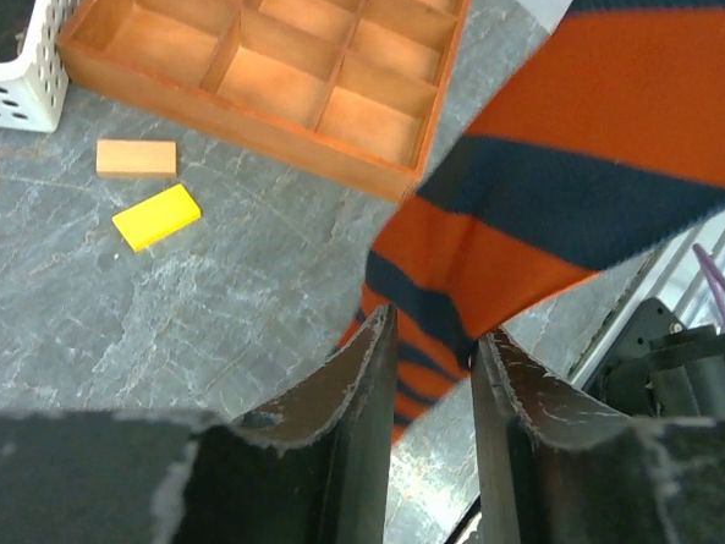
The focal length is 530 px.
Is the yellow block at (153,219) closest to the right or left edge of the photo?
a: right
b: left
b
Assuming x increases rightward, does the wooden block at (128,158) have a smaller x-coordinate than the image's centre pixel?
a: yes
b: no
a
